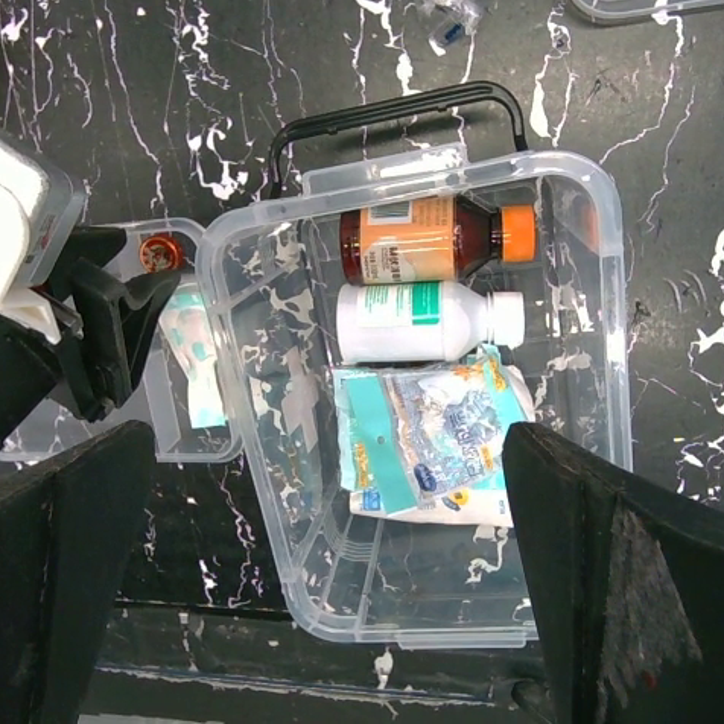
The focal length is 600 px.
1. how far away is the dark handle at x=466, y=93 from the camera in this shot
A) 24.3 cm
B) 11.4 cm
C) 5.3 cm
A)
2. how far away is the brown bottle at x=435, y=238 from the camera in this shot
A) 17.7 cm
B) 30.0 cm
B)
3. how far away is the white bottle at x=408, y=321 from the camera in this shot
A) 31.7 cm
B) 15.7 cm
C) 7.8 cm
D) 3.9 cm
A)
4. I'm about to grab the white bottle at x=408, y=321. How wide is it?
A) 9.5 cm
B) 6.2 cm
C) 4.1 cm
C)
